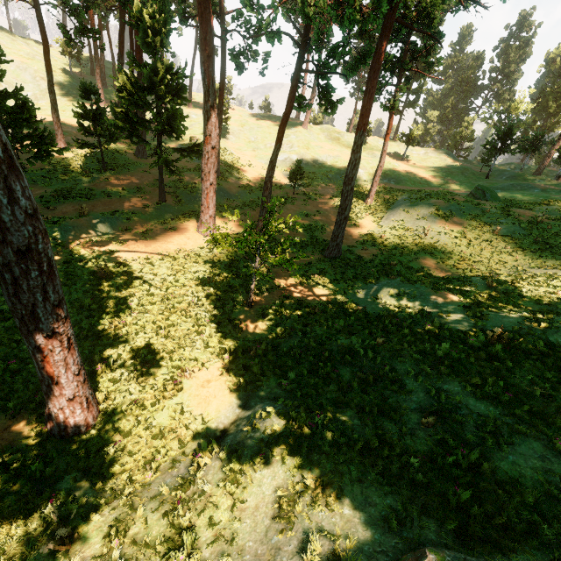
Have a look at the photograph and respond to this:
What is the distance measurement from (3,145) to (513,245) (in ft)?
85.6

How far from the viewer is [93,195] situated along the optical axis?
67.3ft

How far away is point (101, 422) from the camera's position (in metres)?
8.19

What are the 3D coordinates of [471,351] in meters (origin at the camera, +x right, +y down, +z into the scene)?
(6.19, 2.32, 9.10)

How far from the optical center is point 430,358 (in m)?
8.91

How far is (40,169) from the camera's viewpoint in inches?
883

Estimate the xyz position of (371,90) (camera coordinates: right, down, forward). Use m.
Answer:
(4.85, -10.14, 14.99)

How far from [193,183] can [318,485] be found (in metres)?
24.2

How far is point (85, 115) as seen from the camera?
2162cm

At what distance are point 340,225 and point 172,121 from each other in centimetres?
1236

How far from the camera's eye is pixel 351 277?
16516 mm

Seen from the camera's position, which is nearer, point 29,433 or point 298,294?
point 29,433

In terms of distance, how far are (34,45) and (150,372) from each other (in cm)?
8298

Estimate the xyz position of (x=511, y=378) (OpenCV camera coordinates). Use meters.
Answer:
(6.60, 2.79, 8.02)

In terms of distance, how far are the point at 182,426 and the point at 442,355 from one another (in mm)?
8254

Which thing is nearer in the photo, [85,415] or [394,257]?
[85,415]

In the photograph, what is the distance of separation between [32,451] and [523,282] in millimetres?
20289

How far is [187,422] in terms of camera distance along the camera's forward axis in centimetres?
862

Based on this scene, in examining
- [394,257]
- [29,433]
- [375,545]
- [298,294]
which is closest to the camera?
[375,545]

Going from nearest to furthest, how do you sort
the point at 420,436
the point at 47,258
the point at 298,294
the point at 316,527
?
1. the point at 316,527
2. the point at 47,258
3. the point at 420,436
4. the point at 298,294

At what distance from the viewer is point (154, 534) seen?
5.52 metres

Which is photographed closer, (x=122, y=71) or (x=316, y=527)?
(x=316, y=527)

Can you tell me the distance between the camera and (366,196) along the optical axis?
96.9ft
